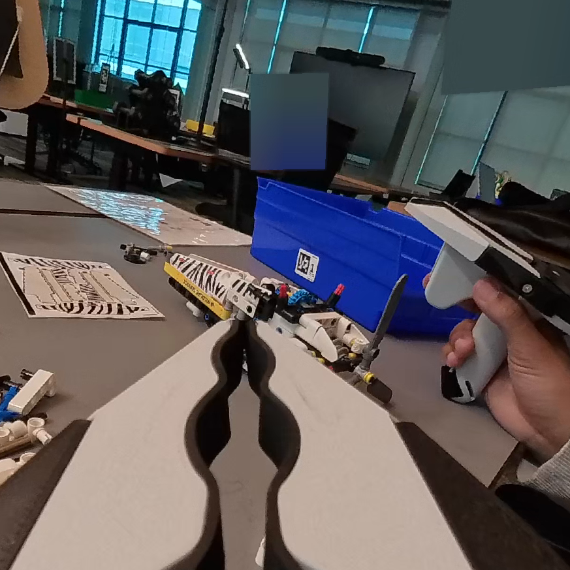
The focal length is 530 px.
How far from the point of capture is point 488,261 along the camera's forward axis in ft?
1.196

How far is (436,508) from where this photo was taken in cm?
7.5

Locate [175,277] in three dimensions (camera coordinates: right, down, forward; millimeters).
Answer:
(-94, -1, 446)

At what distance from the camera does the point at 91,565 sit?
6.3 cm

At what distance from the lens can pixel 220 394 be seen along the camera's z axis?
0.099m

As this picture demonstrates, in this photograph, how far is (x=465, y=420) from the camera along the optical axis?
0.398 meters

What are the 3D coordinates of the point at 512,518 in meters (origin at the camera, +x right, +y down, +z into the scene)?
(0.033, 0.035, 0.074)

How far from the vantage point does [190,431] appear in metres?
0.088

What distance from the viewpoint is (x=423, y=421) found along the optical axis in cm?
37.7

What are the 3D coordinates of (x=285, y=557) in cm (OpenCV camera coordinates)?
(0.0, 3.8, 6.7)

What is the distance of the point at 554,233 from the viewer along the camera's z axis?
5.376 feet

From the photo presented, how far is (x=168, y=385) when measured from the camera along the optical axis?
101 millimetres
